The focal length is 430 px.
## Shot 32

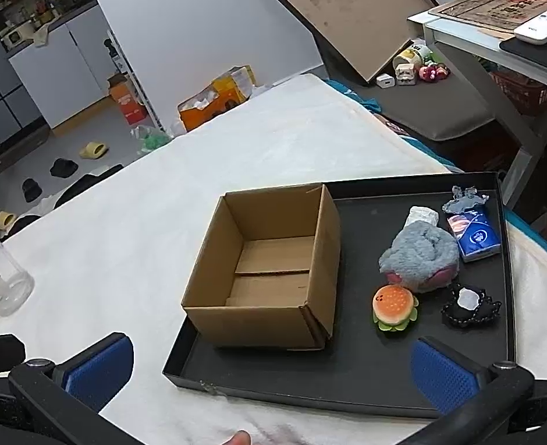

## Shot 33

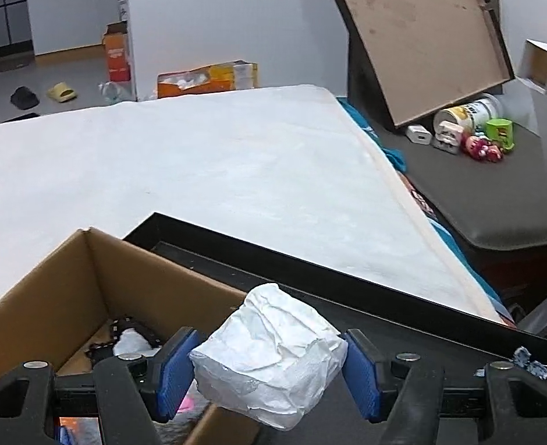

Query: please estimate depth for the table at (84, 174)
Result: 0.548m
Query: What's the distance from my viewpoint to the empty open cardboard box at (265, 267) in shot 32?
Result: 0.619m
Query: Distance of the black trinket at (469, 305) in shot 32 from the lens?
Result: 0.458m
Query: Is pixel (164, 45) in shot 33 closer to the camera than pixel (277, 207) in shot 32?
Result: Nope
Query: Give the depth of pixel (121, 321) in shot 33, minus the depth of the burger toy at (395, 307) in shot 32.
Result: -0.174m
